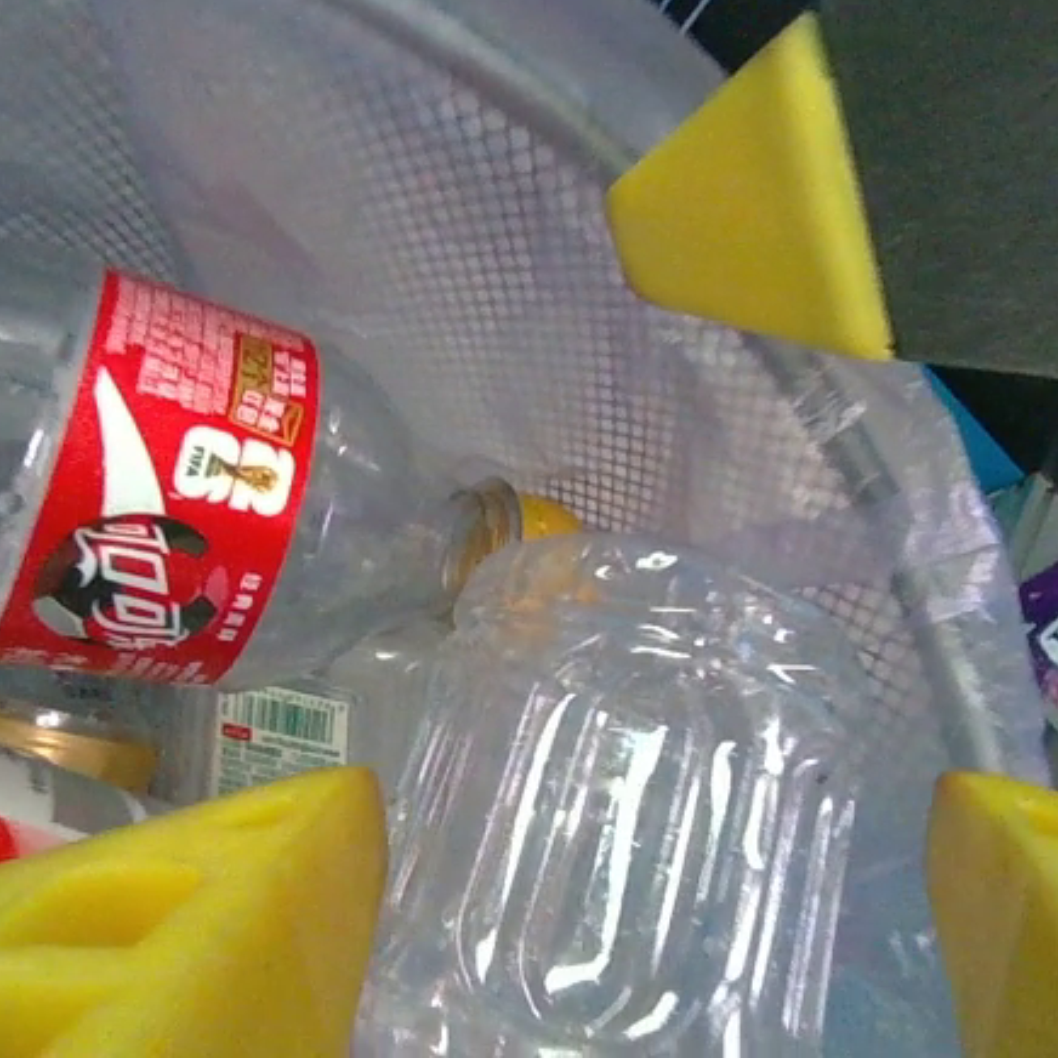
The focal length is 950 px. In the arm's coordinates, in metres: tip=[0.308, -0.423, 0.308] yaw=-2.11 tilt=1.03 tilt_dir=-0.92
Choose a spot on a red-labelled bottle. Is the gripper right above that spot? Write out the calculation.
Red-labelled bottle: at (132, 503)
Where the gripper would land: (530, 840)
Gap right in the picture ~ -0.052 m
Gap up in the picture ~ 0.039 m
Picture right, in the arm's axes = (cos(yaw), sin(yaw)) = (cos(-2.11), sin(-2.11)) = (-0.513, -0.858)
Picture up, in the arm's axes = (-sin(yaw), cos(yaw)) = (0.858, -0.513)
Move = gap right * picture right + gap up * picture up = -0.052 * (-0.513, -0.858) + 0.039 * (0.858, -0.513) = (0.060, 0.025) m
Target = tip + move = (0.308, -0.423) + (0.060, 0.025) = (0.368, -0.398) m
Distance to move = sqrt(0.060**2 + 0.025**2) = 0.065 m
Lined up (within 0.02 m)? 0.065 >= 0.02, so no
